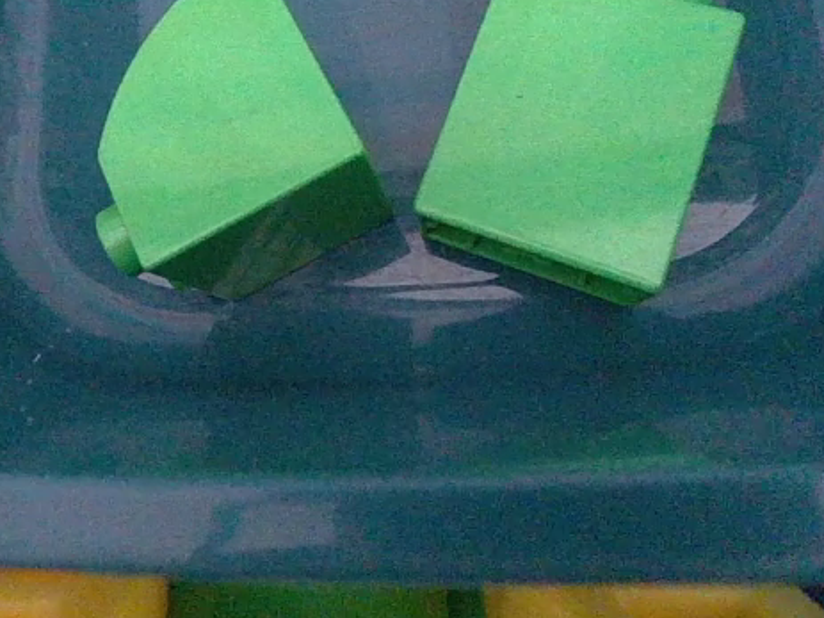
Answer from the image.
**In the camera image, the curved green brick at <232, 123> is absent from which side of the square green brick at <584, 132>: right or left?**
right

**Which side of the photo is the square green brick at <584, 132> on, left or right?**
right

